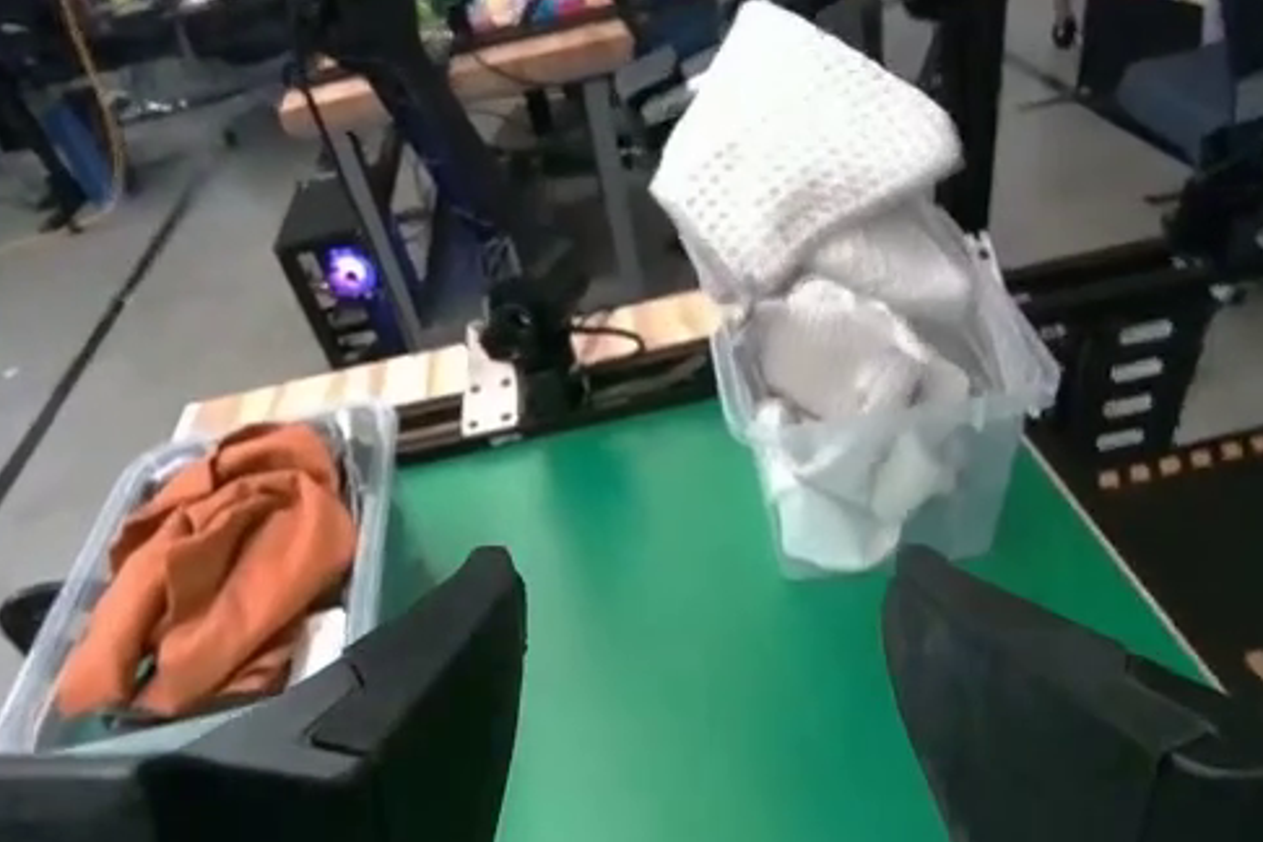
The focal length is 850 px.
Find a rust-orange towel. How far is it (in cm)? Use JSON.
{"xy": [232, 552], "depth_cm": 47.6}
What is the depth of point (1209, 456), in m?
1.712
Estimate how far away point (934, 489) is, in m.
0.509
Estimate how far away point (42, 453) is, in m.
2.677
